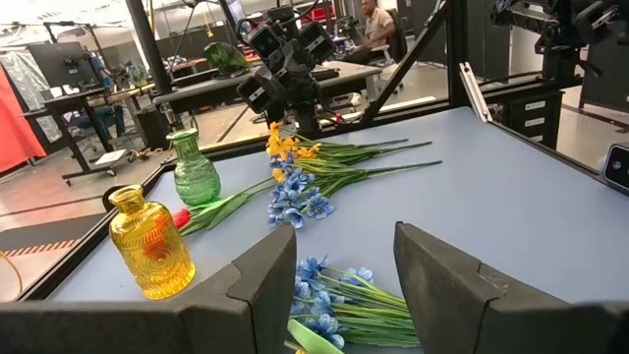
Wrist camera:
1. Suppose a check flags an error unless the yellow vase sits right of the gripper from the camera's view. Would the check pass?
No
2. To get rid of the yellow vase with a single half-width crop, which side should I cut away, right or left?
Left
